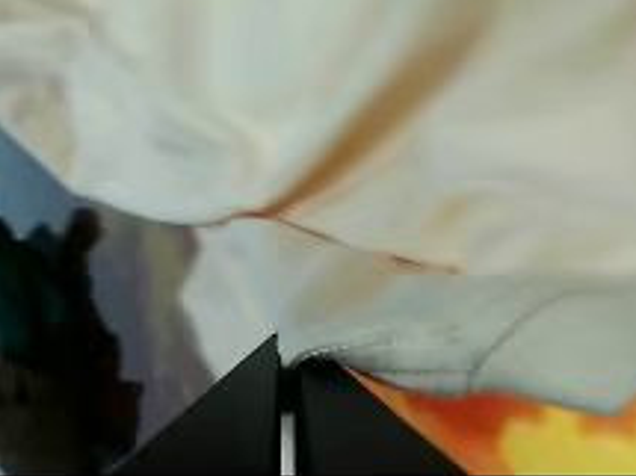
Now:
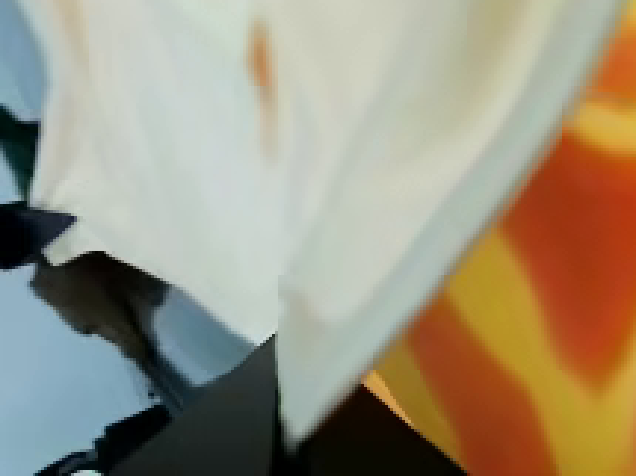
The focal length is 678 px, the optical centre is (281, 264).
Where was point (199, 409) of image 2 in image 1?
on the gripper
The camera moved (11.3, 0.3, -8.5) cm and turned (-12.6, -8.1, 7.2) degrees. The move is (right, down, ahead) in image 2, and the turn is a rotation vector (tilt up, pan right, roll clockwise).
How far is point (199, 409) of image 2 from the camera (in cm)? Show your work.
Match in image 1: it moves with the camera, so can't triangulate
Estimated depth ≈ 16.8 cm
